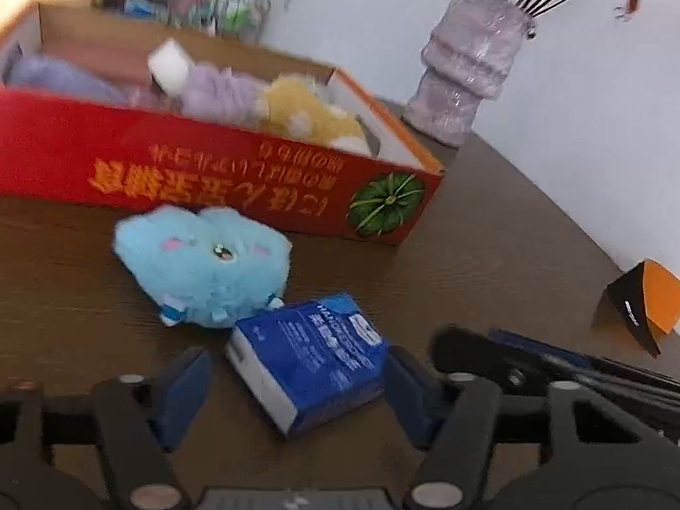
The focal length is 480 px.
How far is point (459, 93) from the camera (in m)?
0.666
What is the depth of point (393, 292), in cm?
32.8
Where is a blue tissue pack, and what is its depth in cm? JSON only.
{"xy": [310, 360], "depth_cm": 21.0}
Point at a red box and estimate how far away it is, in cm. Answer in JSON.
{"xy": [24, 142], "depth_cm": 23.3}
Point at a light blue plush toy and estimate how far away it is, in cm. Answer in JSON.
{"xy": [210, 267], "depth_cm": 21.9}
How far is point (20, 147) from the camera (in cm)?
23.4
